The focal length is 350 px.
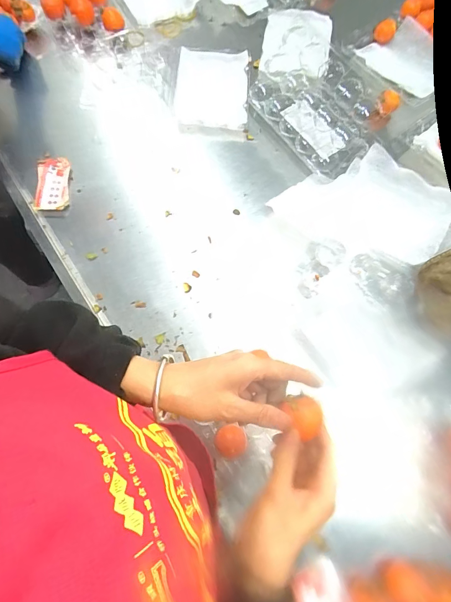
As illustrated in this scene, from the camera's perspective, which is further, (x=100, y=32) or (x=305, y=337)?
(x=100, y=32)

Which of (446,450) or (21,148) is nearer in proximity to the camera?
(446,450)

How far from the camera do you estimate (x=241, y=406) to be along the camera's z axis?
12.63 inches

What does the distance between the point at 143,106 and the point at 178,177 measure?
0.552 feet

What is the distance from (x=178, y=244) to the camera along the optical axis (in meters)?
0.613

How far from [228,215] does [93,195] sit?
249 millimetres

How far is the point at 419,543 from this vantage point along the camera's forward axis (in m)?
0.461

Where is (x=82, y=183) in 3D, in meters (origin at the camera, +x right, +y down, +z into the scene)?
(-0.263, -0.217, 0.639)

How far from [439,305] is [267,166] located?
1.275 feet

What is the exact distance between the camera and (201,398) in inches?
12.34

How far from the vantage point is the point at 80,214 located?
0.621 meters

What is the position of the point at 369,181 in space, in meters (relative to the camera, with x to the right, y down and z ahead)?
(0.253, -0.209, 0.608)

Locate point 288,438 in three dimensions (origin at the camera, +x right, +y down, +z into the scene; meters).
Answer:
(0.060, 0.130, 0.329)

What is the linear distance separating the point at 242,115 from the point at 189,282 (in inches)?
13.95

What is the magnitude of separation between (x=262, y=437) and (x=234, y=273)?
0.263m

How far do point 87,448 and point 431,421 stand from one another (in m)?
0.499

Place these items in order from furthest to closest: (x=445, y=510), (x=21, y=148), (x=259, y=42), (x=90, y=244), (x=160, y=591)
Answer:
(x=259, y=42) > (x=21, y=148) > (x=90, y=244) > (x=445, y=510) > (x=160, y=591)

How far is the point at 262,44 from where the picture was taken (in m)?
0.769

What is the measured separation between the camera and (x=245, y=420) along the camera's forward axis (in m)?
0.321

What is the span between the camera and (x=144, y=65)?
0.717m

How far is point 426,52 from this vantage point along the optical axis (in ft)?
2.449

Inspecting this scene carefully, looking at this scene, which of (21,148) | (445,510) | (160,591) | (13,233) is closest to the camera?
(160,591)

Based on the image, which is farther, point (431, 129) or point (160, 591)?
point (431, 129)
